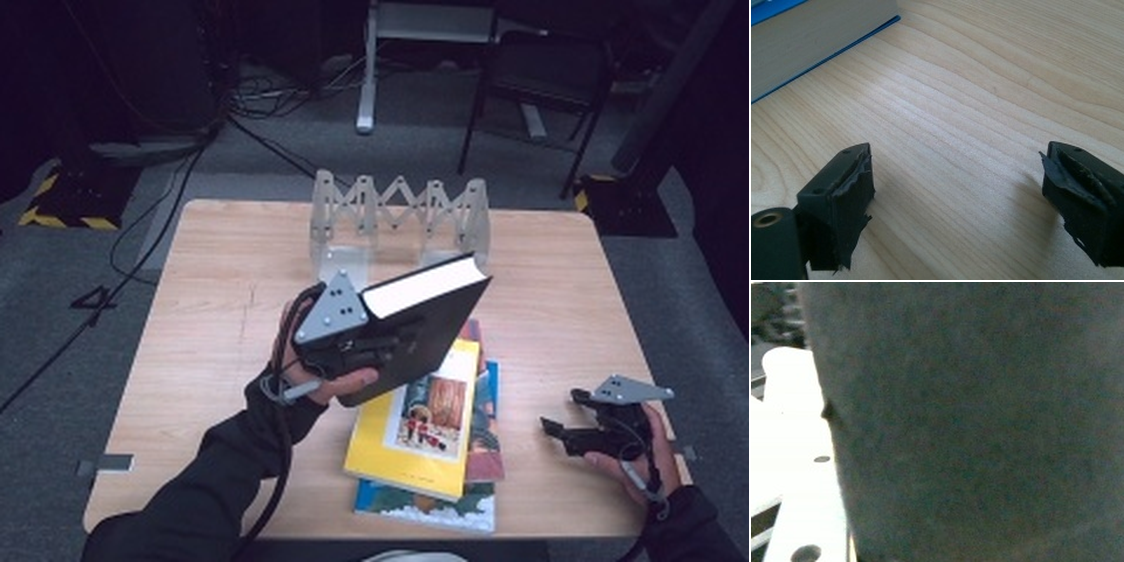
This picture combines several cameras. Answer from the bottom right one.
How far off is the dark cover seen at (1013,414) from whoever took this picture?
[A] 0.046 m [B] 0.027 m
A

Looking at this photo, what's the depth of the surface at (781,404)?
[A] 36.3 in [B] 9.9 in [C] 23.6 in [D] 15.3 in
D

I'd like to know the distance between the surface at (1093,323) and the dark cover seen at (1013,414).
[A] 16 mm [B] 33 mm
A

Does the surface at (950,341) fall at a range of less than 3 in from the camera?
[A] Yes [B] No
A

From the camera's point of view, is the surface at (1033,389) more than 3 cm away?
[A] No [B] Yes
B

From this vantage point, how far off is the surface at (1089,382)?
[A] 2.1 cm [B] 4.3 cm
B

